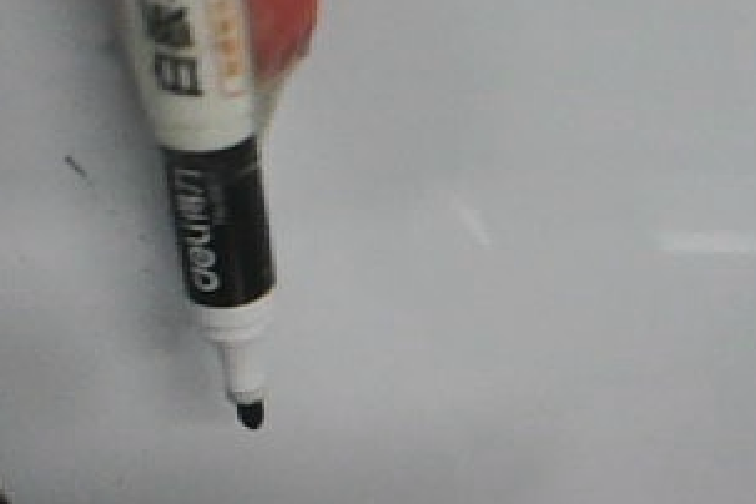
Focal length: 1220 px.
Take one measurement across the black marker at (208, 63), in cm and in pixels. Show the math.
Actual size ≈ 1.6 cm
Edges: (135, 73), (249, 58)
Apparent size = √((249 − 135)² + (73 − 58)²) = 115 px
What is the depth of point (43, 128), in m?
0.202
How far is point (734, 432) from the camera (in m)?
0.261
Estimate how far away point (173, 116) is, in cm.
17.5
